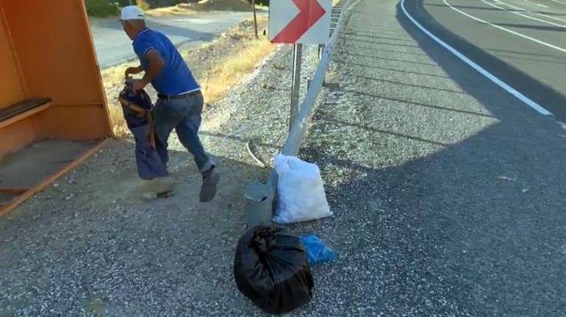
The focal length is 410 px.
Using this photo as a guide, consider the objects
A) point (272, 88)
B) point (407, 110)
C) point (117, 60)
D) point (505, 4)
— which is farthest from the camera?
point (505, 4)

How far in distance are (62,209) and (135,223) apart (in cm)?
86

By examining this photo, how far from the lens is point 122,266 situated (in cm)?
302

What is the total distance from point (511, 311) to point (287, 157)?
1.93 m

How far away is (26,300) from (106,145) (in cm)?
298

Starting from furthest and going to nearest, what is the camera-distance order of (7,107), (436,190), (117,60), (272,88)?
(117,60), (272,88), (7,107), (436,190)

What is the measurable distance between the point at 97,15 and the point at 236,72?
2669 centimetres

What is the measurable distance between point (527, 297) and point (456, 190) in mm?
1484

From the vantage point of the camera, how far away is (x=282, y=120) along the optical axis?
19.9 ft

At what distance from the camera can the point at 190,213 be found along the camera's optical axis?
370 centimetres

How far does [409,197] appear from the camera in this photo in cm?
391

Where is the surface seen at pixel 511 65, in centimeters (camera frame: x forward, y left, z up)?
(954, -534, 216)

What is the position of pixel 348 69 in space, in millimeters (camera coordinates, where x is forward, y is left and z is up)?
(8914, -1418, 1938)

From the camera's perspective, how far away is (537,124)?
586cm

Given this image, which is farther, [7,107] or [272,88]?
[272,88]

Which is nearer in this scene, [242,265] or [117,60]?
[242,265]

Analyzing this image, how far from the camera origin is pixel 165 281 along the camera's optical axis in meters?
2.86

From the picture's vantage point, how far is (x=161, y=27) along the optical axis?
81.0 feet

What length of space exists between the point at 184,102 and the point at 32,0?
288 cm

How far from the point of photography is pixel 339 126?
5750 mm

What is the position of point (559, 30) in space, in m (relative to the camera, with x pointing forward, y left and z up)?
(15.83, -10.68, 4.95)

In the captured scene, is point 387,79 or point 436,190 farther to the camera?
point 387,79

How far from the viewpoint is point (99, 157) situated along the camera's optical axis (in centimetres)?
507
